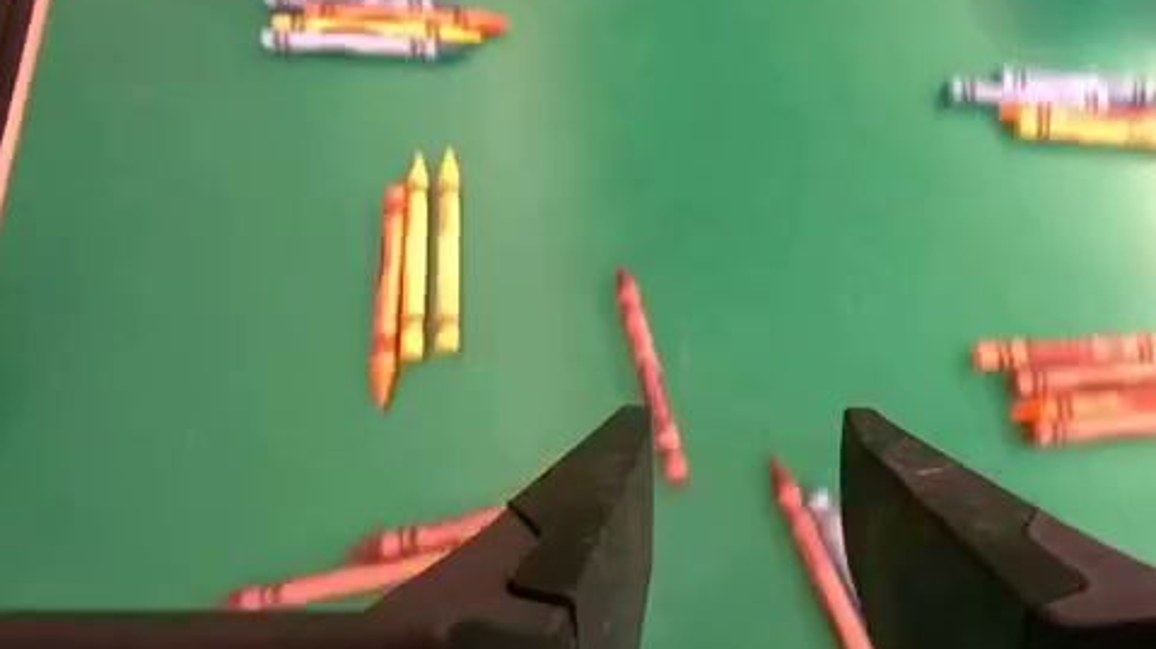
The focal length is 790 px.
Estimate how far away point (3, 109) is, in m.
0.33
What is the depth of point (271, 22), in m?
0.36
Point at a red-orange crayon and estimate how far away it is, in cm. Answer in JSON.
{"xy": [652, 372], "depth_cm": 29.7}
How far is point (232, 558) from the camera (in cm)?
26.1
